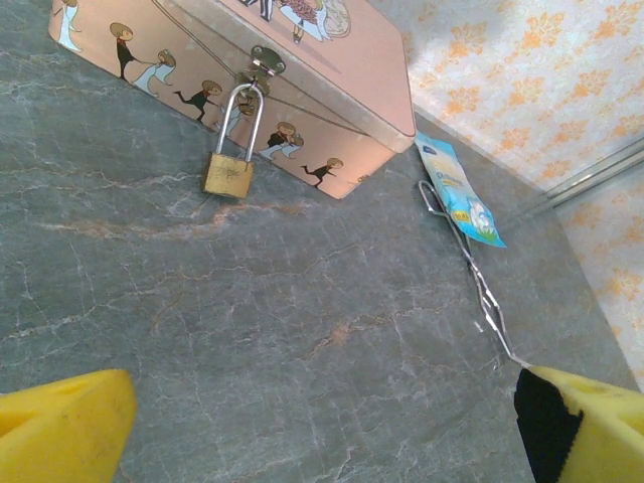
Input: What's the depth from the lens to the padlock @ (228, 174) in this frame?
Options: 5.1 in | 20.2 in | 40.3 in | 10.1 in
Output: 10.1 in
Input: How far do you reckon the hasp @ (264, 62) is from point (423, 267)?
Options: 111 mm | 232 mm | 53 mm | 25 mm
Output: 232 mm
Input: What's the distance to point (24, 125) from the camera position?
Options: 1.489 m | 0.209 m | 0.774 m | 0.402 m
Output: 0.209 m
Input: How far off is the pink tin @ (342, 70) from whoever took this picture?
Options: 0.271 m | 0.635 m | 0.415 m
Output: 0.271 m
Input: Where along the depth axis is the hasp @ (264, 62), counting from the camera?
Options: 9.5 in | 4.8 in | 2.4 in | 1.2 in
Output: 9.5 in
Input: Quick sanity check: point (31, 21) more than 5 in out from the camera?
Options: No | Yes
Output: Yes
